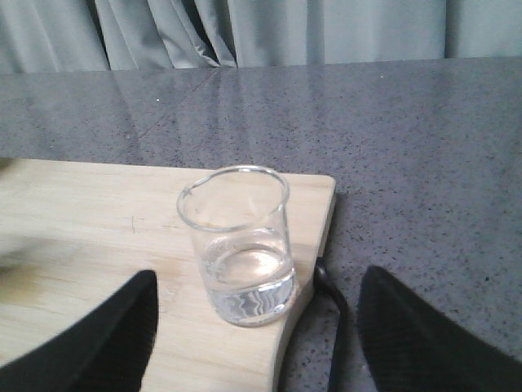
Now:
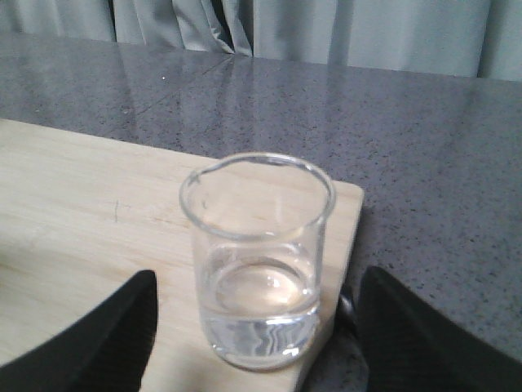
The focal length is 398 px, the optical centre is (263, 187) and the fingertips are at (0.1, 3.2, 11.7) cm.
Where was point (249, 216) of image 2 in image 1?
[232, 213]
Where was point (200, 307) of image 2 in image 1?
[205, 287]
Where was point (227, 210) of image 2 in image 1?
[215, 212]
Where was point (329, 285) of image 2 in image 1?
[306, 259]
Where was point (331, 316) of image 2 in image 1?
[308, 282]
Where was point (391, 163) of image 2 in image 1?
[363, 152]
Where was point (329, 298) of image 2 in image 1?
[306, 269]
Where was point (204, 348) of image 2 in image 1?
[212, 316]
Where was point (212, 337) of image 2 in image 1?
[217, 307]
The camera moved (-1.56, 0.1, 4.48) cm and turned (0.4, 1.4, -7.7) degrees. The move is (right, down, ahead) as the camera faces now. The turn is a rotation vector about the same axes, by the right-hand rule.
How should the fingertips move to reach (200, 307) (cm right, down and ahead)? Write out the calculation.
Same point in image 1: (205, 287)
Lens distortion: small
Without the rotation = (205, 287) rotated by (-0.4, -1.4, 7.7) degrees = (182, 281)
Parallax in y = 281 - 307 = -26 px
Pixels from centre = 281 - 187 = 94 px
Depth = (focal length * move down - pixels from centre * move ahead) / parallax = (398 * 0.1 - 94 * 4.48) / (-26) = (39.8 - 421.12) / (-26) = -381.32 / (-26) = 14.7 cm
Right of the camera = (x - centre x) * depth / focal length = (200 - 263) * 14.7 / 398 = -2.3 cm
Down from the camera = (y - centre y) * depth / focal length = (307 - 187) * 14.7 / 398 = 4.4 cm
Offset = (right, down, depth) - fingertips = (-2.3, 4.4, 14.7) - (0.1, 3.2, 11.7) = (-2.4, 1.2, 3.0) cm
If I closed now, would that point be between the fingertips? no
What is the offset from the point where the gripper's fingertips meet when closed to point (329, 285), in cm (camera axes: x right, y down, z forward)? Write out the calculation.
Same point in image 1: (306, 259)
Lens distortion: small
Without the rotation = (306, 259) rotated by (-0.4, -1.4, 7.7) degrees = (286, 266)
Parallax in x = 286 - 329 = -43 px
Pixels from centre = 286 - 263 = 23 px
Depth = (focal length * move right - pixels from centre * move ahead) / parallax = (398 * (-1.56) - 23 * 4.48) / (-43) = (-620.88 - 103.04) / (-43) = -723.92 / (-43) = 16.8 cm
Right of the camera = (x - centre x) * depth / focal length = (329 - 263) * 16.8 / 398 = 2.8 cm
Down from the camera = (y - centre y) * depth / focal length = (285 - 187) * 16.8 / 398 = 4.1 cm
Offset = (right, down, depth) - fingertips = (2.8, 4.1, 16.8) - (0.1, 3.2, 11.7) = (2.7, 0.9, 5.1) cm
If I closed now, would that point be between the fingertips? no
